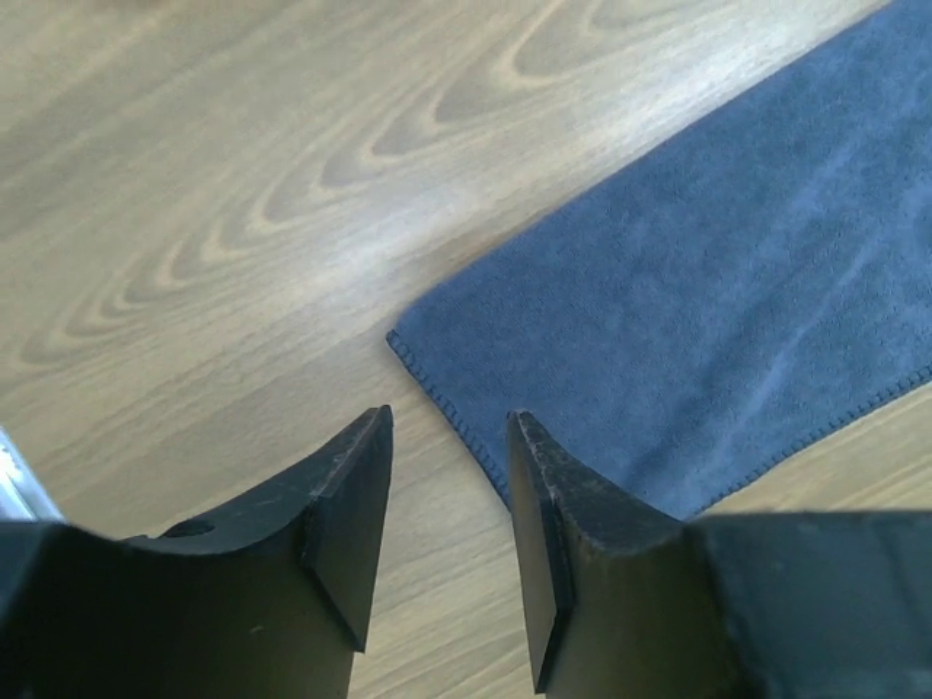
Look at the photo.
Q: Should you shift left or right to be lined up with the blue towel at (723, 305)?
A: Right
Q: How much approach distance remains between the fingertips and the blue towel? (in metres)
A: Around 0.079 metres
